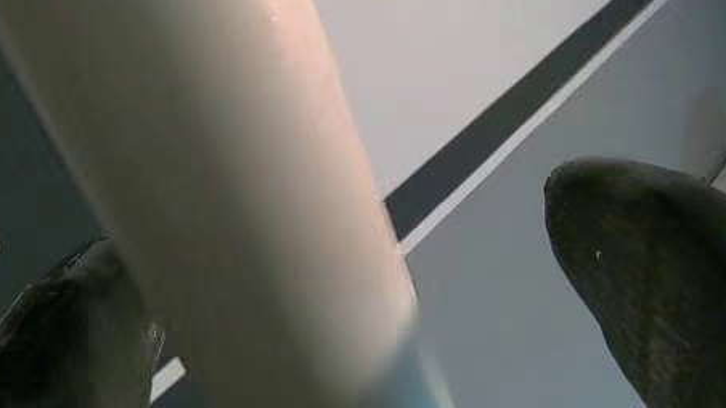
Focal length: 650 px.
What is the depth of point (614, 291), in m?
0.081
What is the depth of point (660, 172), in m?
0.080
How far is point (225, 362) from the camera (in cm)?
7.6
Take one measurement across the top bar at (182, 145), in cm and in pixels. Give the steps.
Real size ≈ 3.1 cm
Opposite edges: (88, 197), (334, 62)
Size in pixels = √((334 - 88)² + (197 - 62)²) = 281 px
